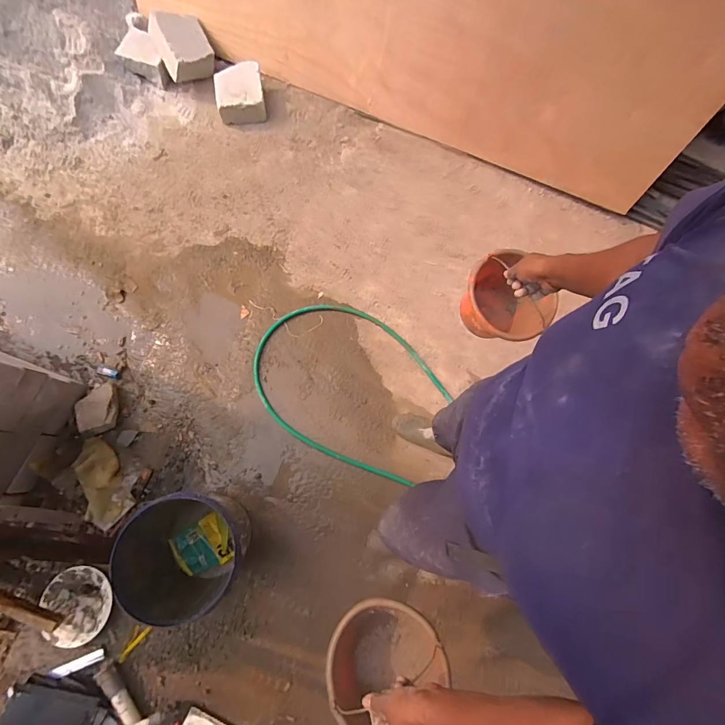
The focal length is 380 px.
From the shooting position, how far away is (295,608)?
4.263 ft

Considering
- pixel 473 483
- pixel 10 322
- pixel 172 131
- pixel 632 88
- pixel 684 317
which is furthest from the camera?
pixel 172 131

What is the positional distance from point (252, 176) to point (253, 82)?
0.451m

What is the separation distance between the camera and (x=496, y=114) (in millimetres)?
1660

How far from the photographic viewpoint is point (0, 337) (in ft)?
5.155

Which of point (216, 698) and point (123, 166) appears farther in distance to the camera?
point (123, 166)

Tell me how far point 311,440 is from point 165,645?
83.5cm

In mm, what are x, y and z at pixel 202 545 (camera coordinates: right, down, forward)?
(-560, 638, 1343)

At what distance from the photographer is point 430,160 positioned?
1.864m

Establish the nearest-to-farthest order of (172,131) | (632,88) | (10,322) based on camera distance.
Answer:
(632,88) < (10,322) < (172,131)

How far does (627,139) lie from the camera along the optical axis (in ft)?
5.176

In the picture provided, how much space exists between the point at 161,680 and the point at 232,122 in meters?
2.233

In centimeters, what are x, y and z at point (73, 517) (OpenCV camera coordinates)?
(-98.4, 52.8, 130.9)

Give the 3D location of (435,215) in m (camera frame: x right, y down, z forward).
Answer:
(0.340, -0.683, 1.788)

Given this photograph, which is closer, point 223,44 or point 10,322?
point 10,322

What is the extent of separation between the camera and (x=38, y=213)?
1694mm

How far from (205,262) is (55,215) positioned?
27.96 inches

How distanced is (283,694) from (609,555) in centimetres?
148.3

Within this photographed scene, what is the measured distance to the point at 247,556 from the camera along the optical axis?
1.336 metres

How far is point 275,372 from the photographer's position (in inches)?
59.81

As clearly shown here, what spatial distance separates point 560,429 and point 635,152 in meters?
1.914

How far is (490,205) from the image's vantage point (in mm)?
1818

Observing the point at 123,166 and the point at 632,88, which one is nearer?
the point at 632,88
